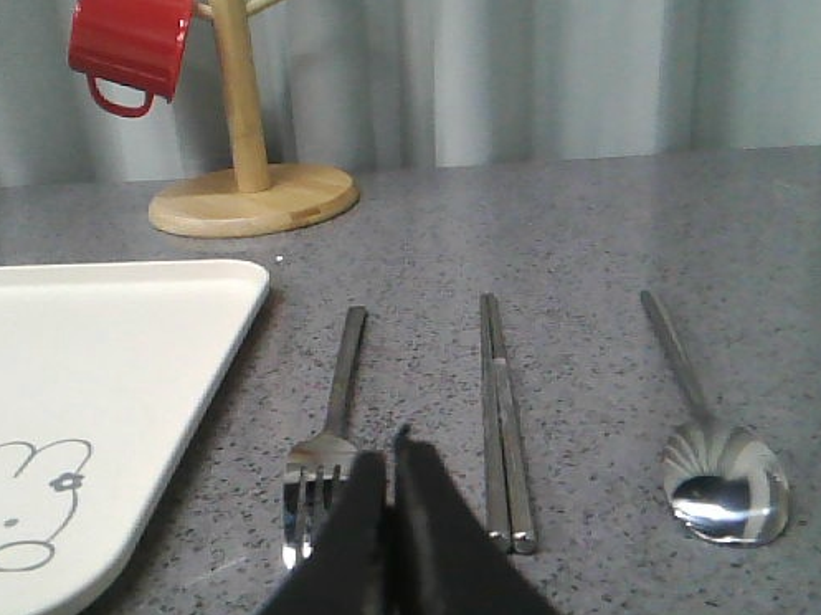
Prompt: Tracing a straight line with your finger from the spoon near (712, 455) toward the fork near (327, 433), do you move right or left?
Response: Left

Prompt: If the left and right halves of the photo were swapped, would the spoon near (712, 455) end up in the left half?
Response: Yes

